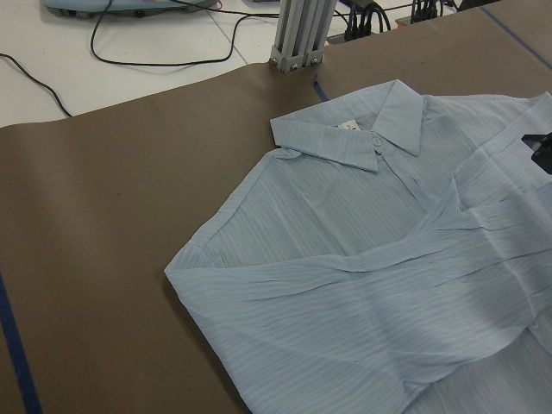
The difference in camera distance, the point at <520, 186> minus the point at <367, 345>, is 13.3 centimeters.
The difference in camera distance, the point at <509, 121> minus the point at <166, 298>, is 19.6 centimeters.
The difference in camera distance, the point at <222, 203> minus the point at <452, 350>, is 5.4 centimeters.
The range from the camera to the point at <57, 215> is 37.7 centimeters.
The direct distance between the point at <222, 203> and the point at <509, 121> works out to 41.6 centimeters.
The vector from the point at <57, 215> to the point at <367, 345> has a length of 31.0 centimeters.
